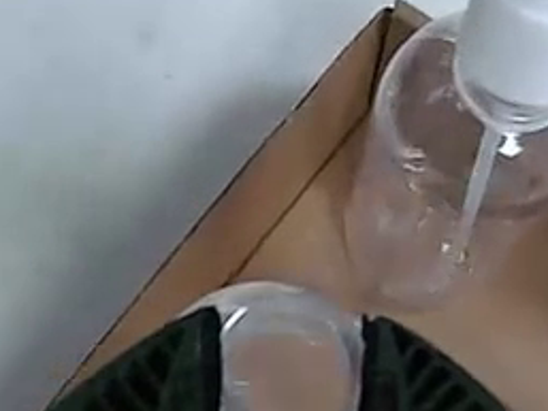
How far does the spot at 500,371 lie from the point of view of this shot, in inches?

The depth is 9.8 inches.

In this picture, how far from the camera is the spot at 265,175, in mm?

Roughly 234 millimeters from the viewpoint.

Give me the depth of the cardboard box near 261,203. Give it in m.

0.244 meters from the camera.

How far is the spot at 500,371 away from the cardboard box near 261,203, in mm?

Best guess: 76 millimeters.

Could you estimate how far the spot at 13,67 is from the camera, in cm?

Approximately 28.8 centimeters.

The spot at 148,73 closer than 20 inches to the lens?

Yep

